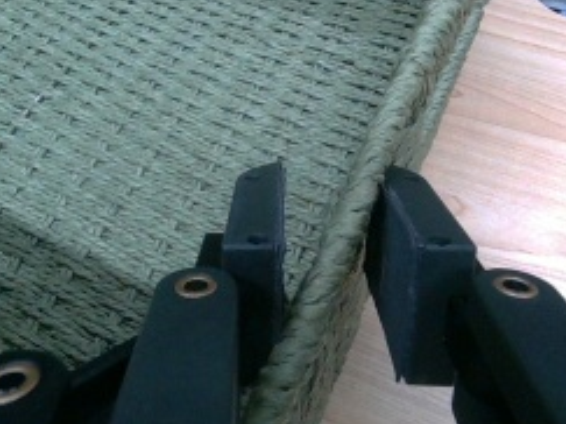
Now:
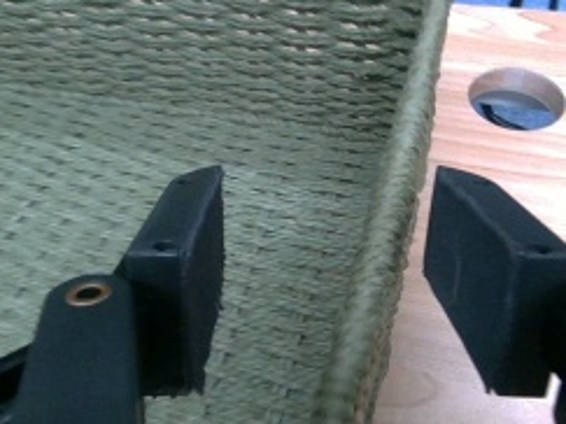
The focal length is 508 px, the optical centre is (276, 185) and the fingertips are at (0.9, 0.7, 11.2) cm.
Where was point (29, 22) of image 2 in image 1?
out of view
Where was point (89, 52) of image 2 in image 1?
out of view
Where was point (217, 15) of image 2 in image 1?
out of view
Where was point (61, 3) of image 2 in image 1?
out of view
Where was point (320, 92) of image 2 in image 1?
out of view
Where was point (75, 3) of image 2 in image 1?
out of view
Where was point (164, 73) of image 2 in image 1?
out of view
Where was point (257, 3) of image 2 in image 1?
out of view
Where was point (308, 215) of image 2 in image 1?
[365, 62]
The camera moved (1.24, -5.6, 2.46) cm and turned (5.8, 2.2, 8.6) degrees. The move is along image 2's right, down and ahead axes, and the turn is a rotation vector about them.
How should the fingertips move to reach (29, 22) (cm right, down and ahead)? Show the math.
Same point in image 1: out of view, so can't triangulate
Depth by eye ≈ 28.7 cm
Right of the camera ≈ -14.1 cm
Down from the camera ≈ -9.3 cm
From the fingertips = (right, down, depth) - fingertips = (-14.1, -9.3, 28.7) - (0.9, 0.7, 11.2) = (-15.0, -10.0, 17.5) cm
Is that point where the fingertips would close? no
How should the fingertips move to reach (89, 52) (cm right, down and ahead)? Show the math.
Same point in image 1: out of view, so can't triangulate
Depth by eye ≈ 29.0 cm
Right of the camera = (x - centre x) * depth / focal length = (89 - 276) * 29.0 / 508 = -10.7 cm
Down from the camera = (y - centre y) * depth / focal length = (52 - 185) * 29.0 / 508 = -7.6 cm
From the fingertips = (right, down, depth) - fingertips = (-10.7, -7.6, 29.0) - (0.9, 0.7, 11.2) = (-11.6, -8.3, 17.8) cm
Is that point where the fingertips would close? no
